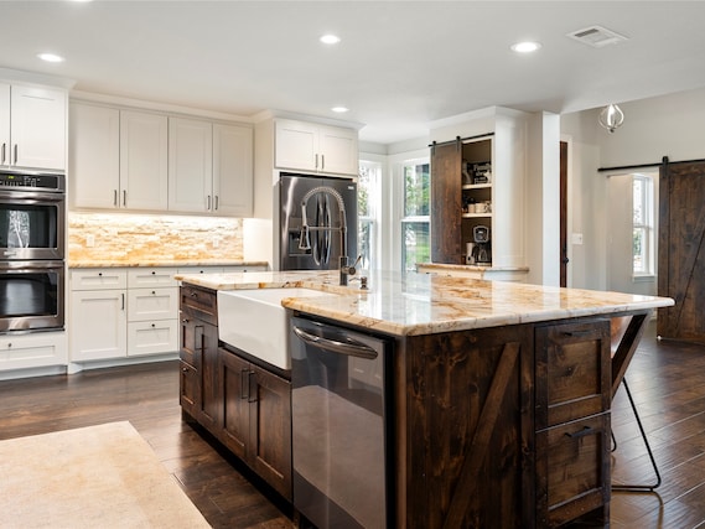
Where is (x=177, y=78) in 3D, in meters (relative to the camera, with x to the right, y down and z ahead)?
(-1.43, -1.52, 4.35)

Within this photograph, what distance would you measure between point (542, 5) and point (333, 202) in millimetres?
3137

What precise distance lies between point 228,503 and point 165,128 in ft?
13.0

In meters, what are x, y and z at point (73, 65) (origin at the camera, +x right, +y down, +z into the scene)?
(-2.12, -1.51, 4.04)

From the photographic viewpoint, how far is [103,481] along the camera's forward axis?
2.25m

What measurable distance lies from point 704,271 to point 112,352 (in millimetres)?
6166

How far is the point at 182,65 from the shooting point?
13.2 feet

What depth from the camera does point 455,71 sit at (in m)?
4.18

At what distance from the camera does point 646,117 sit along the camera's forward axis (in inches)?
258

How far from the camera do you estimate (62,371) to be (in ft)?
14.8

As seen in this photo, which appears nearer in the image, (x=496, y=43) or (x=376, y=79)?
(x=496, y=43)

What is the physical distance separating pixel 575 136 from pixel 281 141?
3.85 metres

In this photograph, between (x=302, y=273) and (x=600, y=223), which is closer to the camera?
(x=302, y=273)

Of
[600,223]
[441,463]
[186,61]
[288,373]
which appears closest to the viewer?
[441,463]

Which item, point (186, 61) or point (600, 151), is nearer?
point (186, 61)

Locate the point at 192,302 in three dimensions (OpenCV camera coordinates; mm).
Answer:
(-934, 224, 3113)

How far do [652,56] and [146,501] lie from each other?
13.8ft

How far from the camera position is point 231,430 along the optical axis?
101 inches

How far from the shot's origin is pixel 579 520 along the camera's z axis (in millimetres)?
2056

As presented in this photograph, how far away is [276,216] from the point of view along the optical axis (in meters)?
5.41

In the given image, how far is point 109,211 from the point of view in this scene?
4.92 meters

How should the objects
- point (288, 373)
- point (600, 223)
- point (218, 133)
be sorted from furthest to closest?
point (600, 223) > point (218, 133) > point (288, 373)

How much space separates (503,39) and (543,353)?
2.50m
